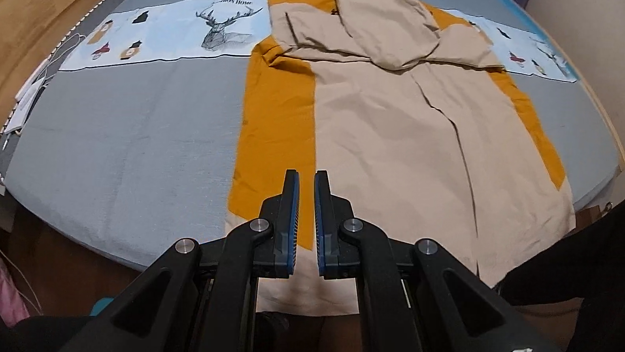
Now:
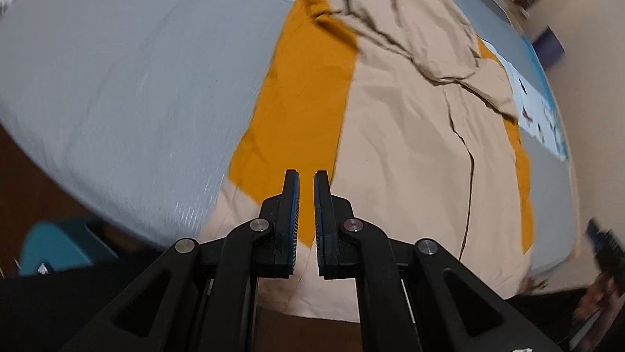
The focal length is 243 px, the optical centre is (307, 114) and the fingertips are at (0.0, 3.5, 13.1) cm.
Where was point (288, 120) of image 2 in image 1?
[264, 152]
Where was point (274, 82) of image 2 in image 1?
[247, 128]
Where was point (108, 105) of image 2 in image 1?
[128, 184]
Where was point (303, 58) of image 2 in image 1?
[267, 100]
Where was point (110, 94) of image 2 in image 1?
[127, 175]
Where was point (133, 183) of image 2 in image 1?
[159, 235]
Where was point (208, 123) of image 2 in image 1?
[204, 175]
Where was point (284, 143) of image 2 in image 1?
[264, 171]
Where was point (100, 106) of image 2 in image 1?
[122, 186]
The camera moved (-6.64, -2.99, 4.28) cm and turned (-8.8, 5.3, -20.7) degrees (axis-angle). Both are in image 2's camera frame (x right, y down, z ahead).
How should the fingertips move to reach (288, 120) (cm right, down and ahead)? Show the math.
Same point in image 1: (264, 152)
Lens distortion: small
Without the rotation = (264, 152) rotated by (8.8, -5.3, 20.7) degrees = (237, 94)
Shift in x = 237 - 288 = -51 px
Pixels from centre = 237 - 307 = -70 px
Depth = (focal length × move right - pixels from centre × move ahead) / shift = (243 × (-6.64) - (-70) × 4.28) / (-51) = (-1613.52 - (-299.6)) / (-51) = -1313.92 / (-51) = 25.8 cm
Right of the camera = (x - centre x) × depth / focal length = (288 - 307) × 25.8 / 243 = -2.0 cm
Down from the camera = (y - centre y) × depth / focal length = (120 - 114) × 25.8 / 243 = 0.6 cm
From the fingertips = (right, down, depth) - fingertips = (-2.0, 0.6, 25.8) - (0.0, 3.5, 13.1) = (-2.0, -2.9, 12.7) cm
Would closing now pinch that exact spot? no
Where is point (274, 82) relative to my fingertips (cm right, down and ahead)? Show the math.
Same point in image 1: (247, 128)
Lens distortion: small
Without the rotation = (247, 128) rotated by (8.8, -5.3, 20.7) degrees = (228, 64)
Shift in x = 228 - 274 = -46 px
Pixels from centre = 228 - 307 = -79 px
Depth = (focal length × move right - pixels from centre × move ahead) / shift = (243 × (-6.64) - (-79) × 4.28) / (-46) = (-1613.52 - (-338.12)) / (-46) = -1275.4 / (-46) = 27.7 cm
Right of the camera = (x - centre x) × depth / focal length = (274 - 307) × 27.7 / 243 = -3.8 cm
Down from the camera = (y - centre y) × depth / focal length = (82 - 114) × 27.7 / 243 = -3.6 cm
From the fingertips = (right, down, depth) - fingertips = (-3.8, -3.6, 27.7) - (0.0, 3.5, 13.1) = (-3.8, -7.1, 14.6) cm
Would closing now pinch that exact spot? no
